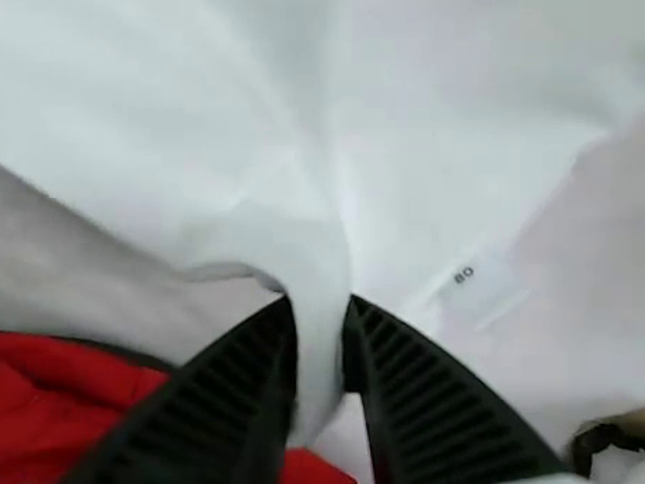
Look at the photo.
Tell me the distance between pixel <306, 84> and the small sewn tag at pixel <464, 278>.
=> About 8.1 centimeters
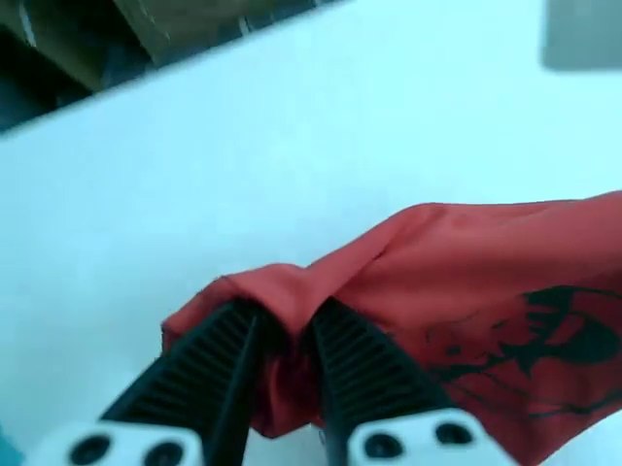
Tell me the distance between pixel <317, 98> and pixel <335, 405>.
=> About 34.2 centimeters
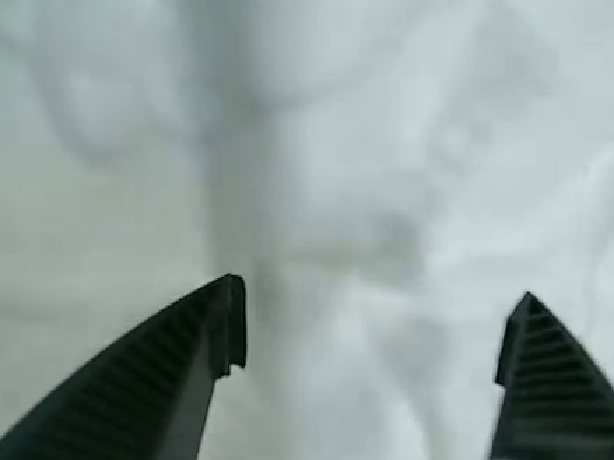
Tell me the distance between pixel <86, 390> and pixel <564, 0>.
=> About 13.7 centimeters
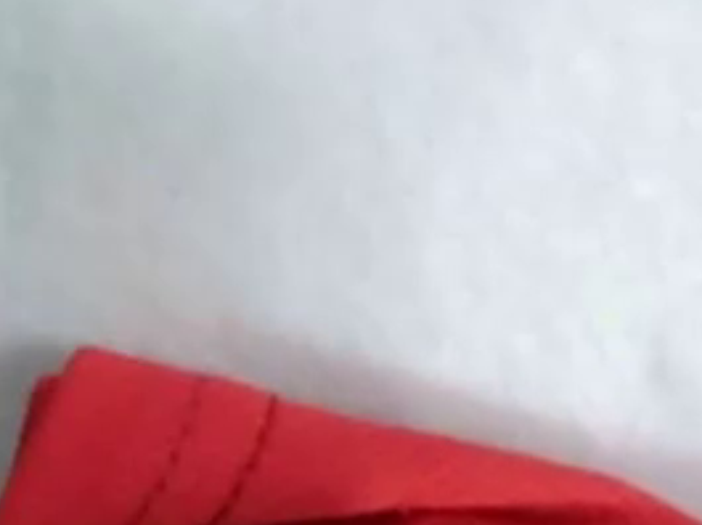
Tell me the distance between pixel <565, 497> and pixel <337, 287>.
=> About 3.7 centimeters
